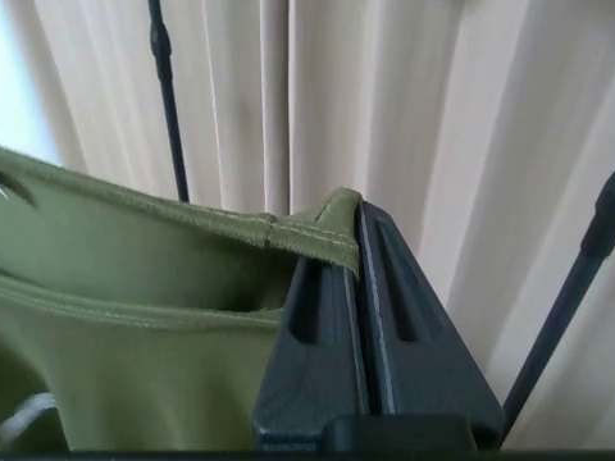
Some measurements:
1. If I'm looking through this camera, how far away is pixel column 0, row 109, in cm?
about 149.7 centimetres
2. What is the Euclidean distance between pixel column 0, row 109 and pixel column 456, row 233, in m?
about 1.612 metres
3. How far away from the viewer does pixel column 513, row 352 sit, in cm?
about 79.9 centimetres
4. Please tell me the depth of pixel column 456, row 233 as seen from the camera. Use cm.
about 76.7 centimetres
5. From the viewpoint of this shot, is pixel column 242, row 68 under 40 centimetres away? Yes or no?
no
